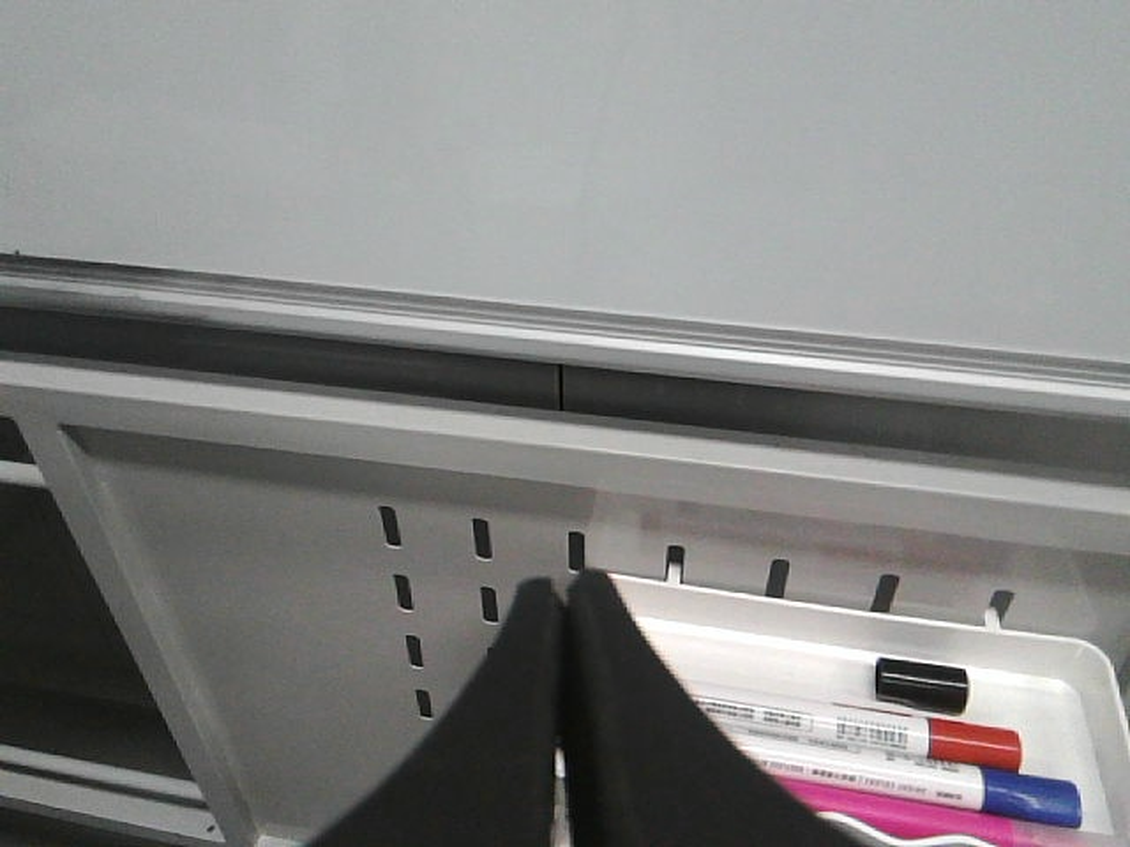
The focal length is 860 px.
Is the loose black cap at x=919, y=683's width bigger than 3 centimetres?
no
Report the depth value at the loose black cap at x=919, y=683. Give it in cm. No need to be exact.
33 centimetres
Tell me the distance from the viewpoint to the white tray at x=1060, y=680. Give it in cm. No need to be exact.
32 centimetres
